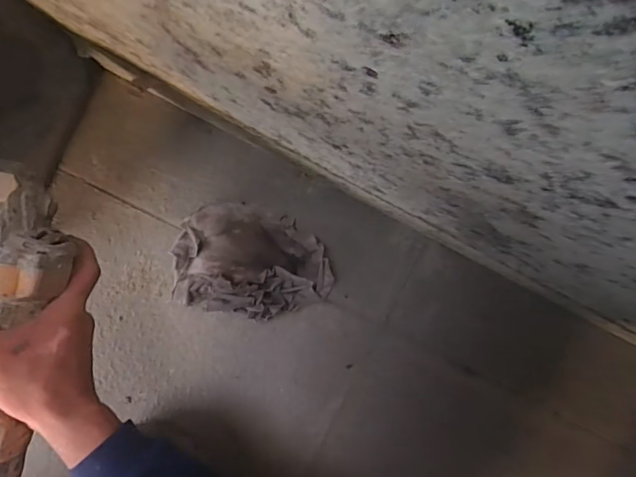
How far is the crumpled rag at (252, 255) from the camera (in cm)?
47.2
